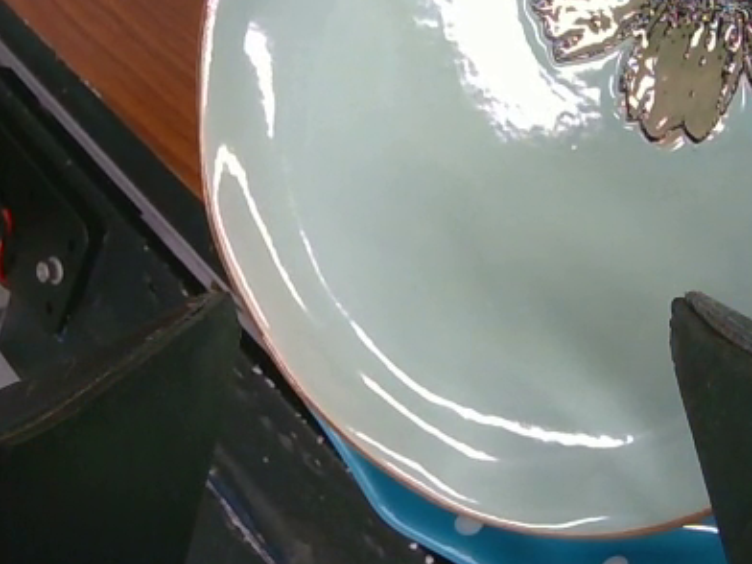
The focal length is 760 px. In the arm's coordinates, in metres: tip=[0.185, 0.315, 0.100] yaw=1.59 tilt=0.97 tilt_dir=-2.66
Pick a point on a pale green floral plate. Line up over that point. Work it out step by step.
Pale green floral plate: at (576, 43)
Spot straight below the gripper: (560, 280)
Error right in the image: about 0.007 m
Error up in the image: about 0.058 m
Image right, in the arm's axes = (cos(yaw), sin(yaw)) = (cos(1.59), sin(1.59)) = (-0.019, 1.000)
Image up, in the arm's axes = (-sin(yaw), cos(yaw)) = (-1.000, -0.019)
Move = error right * image right + error up * image up = 0.007 * (-0.019, 1.000) + 0.058 * (-1.000, -0.019) = (-0.058, 0.006) m
New position = tip + move = (0.185, 0.315) + (-0.058, 0.006) = (0.127, 0.321) m
Length of the move = sqrt((-0.058)^2 + 0.006^2) = 0.058 m
Already lined up (within 0.02 m)? 0.058 >= 0.02, so no
